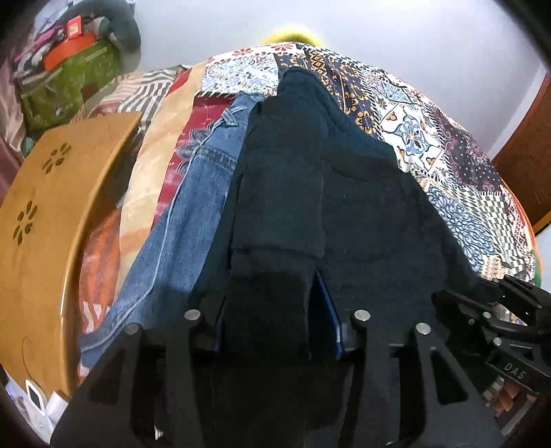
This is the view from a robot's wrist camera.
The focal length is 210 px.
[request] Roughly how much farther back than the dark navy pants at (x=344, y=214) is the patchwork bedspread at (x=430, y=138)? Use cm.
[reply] Just about 15.7 cm.
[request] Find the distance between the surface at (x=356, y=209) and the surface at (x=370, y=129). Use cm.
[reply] Estimated: 19.3 cm.
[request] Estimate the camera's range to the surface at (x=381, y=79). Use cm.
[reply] Somewhere near 32.1 cm.
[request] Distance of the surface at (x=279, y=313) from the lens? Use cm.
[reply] About 7.7 cm.
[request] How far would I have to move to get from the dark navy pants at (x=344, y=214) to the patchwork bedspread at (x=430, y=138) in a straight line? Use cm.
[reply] Close to 33.6 cm.
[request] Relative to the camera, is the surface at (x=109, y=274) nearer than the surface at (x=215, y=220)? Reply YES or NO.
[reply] NO
